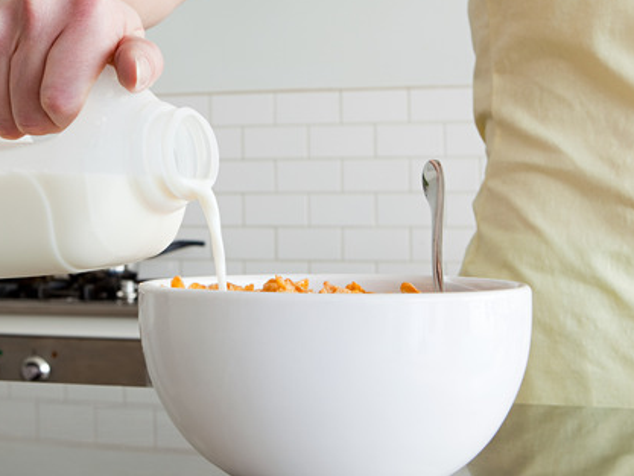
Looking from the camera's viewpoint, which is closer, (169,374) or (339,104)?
(169,374)

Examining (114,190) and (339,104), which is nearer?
(114,190)

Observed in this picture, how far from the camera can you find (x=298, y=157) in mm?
2598

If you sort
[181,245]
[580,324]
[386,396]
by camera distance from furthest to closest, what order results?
[181,245] > [580,324] > [386,396]

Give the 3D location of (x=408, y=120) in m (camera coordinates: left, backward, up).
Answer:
(-0.22, -2.56, 0.28)

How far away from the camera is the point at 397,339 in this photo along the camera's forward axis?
46cm

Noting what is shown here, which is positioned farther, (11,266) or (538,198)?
(538,198)

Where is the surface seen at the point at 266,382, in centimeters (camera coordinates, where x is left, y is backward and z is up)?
(2, -46, -6)

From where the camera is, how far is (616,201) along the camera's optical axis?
37.0 inches

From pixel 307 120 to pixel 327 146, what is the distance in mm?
80

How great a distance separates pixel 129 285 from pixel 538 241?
1455 millimetres

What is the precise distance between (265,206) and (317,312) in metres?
2.16

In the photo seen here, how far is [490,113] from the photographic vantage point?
1.03 metres

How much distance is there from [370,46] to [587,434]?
6.39 ft

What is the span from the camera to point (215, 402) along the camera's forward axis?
1.57 feet

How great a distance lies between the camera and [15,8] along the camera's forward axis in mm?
605

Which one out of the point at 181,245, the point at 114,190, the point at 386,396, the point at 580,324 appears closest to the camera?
the point at 386,396

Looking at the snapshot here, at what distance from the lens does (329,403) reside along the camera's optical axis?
0.46m

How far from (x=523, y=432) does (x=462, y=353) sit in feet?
0.78

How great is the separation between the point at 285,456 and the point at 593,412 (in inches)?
15.2

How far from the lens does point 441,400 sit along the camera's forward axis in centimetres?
48

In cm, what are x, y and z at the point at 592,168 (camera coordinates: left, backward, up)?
(-24, -95, 6)

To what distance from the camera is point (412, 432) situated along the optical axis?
1.56ft
